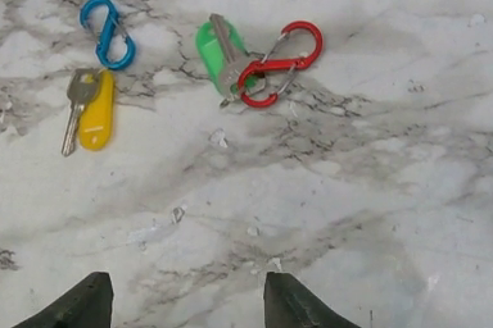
Operator: To place a caption next to the blue clip seen at 112,26 inside the gap between the blue clip seen at 112,26 and the gripper, should it sit to the right or left of the blue clip seen at 112,26?
[A] left
[B] right
Robot: [B]
Operator: To reach the yellow key seen at 98,118 from the image centre, should the gripper move towards or away from the image's left edge?
[A] away from
[B] towards
Robot: [B]
Operator: Which side of the image centre is crowded by the yellow key seen at 98,118, left or right?
[A] left
[B] right
Robot: [A]
